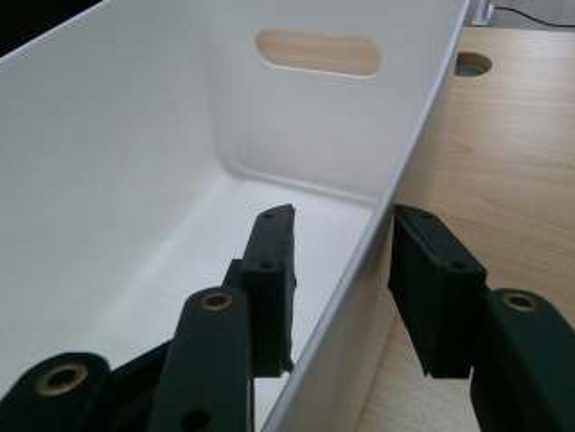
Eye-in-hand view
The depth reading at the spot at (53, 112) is 200 mm.
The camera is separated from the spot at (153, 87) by 247 mm.
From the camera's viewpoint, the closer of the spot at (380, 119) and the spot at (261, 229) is the spot at (261, 229).
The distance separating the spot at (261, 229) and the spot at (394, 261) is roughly 36 mm.
